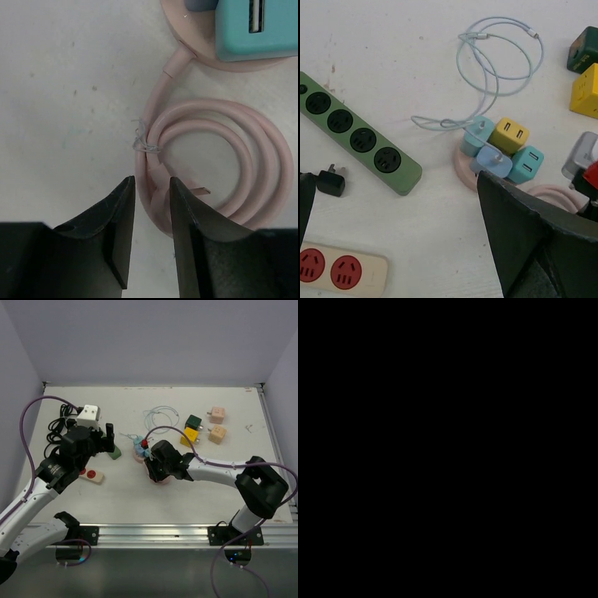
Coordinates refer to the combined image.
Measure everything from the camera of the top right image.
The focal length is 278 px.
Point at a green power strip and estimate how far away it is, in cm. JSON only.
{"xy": [351, 131], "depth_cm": 38.9}
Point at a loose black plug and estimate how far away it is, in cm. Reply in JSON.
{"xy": [331, 181], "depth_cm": 35.9}
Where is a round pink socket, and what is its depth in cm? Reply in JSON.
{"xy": [463, 167], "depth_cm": 38.8}
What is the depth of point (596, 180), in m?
0.208
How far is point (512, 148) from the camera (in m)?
0.360
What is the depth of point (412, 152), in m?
0.411
